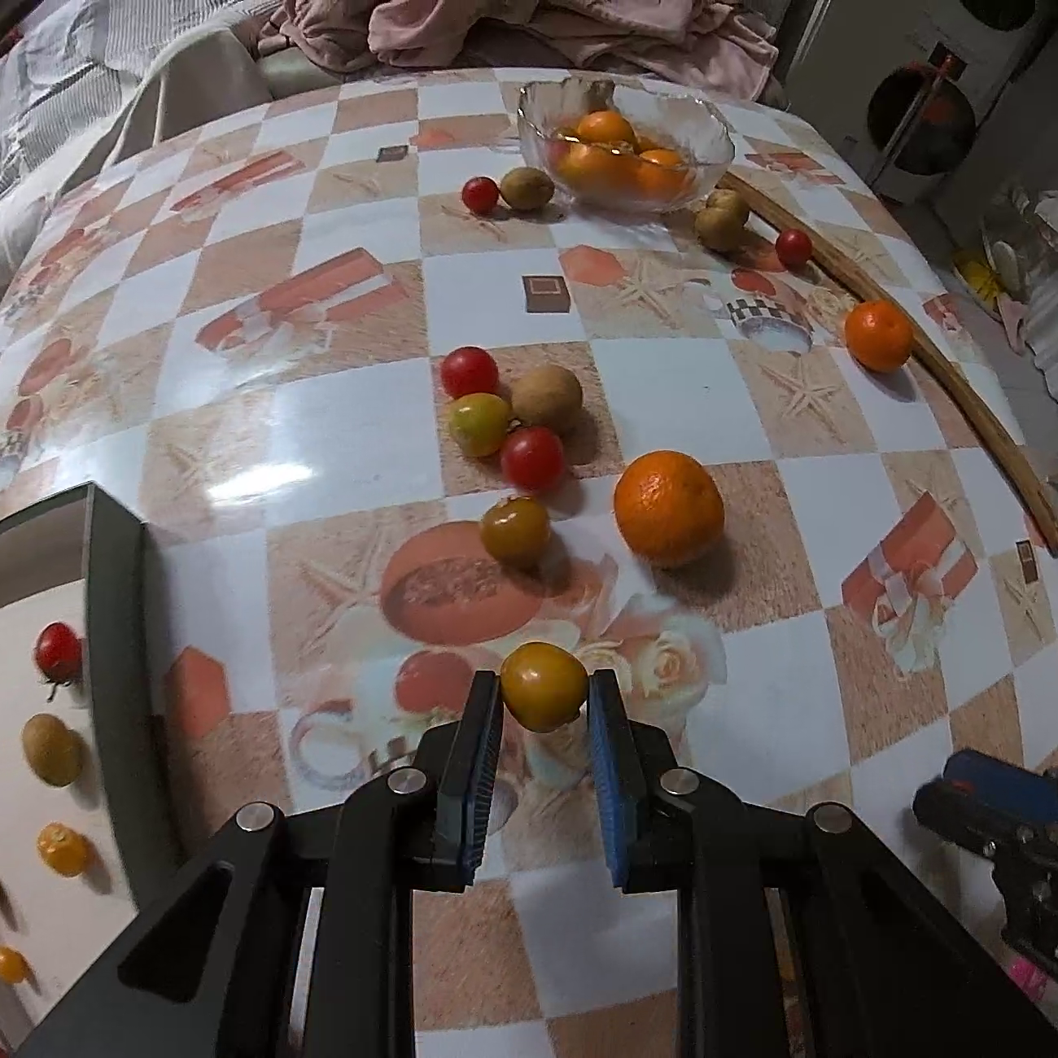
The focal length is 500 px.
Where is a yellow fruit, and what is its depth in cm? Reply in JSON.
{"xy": [542, 681], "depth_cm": 11.4}
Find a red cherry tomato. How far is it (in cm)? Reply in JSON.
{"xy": [469, 369], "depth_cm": 16.8}
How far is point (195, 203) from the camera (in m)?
0.217
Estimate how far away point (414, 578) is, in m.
0.162
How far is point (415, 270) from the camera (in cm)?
20.3
